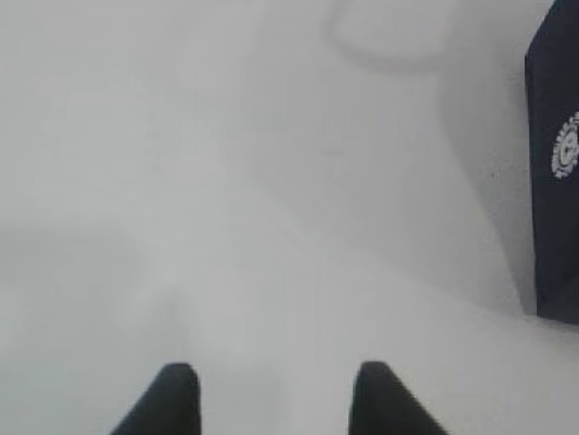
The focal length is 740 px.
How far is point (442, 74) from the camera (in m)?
0.512
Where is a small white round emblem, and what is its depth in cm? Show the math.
Location: (569, 145)
Edges: (561, 179), (578, 112)
Apparent span = √((578 − 561)² + (179 − 112)²) = 69 px
Physical span ≈ 3.4 cm
Depth = focal length × physical span / apparent span = 740 × 3.4 / 69 = 36.5 cm
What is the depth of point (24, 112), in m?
0.513
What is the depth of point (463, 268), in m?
0.417
